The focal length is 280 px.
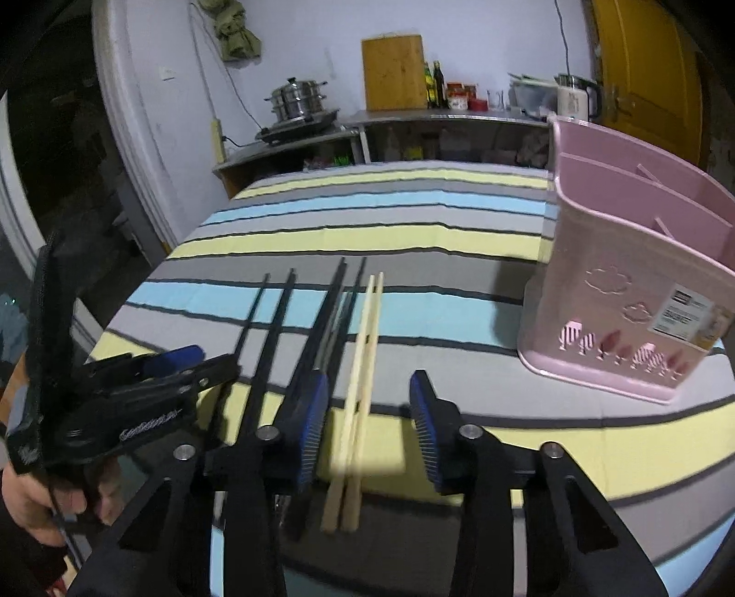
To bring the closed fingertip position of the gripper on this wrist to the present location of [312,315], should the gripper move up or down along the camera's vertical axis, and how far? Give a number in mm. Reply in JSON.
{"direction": "up", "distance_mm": 31}

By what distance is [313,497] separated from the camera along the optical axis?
125mm

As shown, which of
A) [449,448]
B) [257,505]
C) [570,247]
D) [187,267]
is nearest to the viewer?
[257,505]

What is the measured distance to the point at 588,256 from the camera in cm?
9.6

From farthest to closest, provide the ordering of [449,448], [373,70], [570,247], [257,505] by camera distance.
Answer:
[373,70]
[570,247]
[449,448]
[257,505]

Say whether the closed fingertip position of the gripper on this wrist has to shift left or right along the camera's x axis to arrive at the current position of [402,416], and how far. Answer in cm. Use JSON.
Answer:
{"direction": "right", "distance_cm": 2.0}

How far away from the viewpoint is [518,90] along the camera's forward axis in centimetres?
90.3

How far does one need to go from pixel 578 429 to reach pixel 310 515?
6.20 inches

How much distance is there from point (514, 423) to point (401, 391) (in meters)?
0.071

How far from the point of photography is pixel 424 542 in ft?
0.326

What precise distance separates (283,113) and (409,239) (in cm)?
123.2

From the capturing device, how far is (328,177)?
1.599 ft

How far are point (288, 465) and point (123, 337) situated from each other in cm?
34.2

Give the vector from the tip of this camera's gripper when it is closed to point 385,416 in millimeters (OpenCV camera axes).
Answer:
(10, 25, 25)

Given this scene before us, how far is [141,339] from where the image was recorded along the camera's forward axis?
24.9cm

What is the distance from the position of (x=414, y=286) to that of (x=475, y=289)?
0.050 metres

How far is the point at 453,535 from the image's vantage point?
99mm

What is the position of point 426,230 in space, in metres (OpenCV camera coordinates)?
(0.065, -0.083, 0.286)

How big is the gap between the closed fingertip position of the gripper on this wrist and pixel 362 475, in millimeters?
52

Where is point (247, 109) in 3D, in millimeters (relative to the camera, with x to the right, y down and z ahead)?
(-694, -1176, 1250)

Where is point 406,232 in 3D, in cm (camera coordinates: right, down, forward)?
(4.3, -8.1, 29.1)

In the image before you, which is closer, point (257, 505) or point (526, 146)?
point (257, 505)

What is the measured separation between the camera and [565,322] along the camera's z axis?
0.126 metres

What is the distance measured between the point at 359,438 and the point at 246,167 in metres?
1.514

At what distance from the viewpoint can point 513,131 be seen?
111.1 cm

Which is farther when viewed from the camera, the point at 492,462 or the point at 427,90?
the point at 427,90
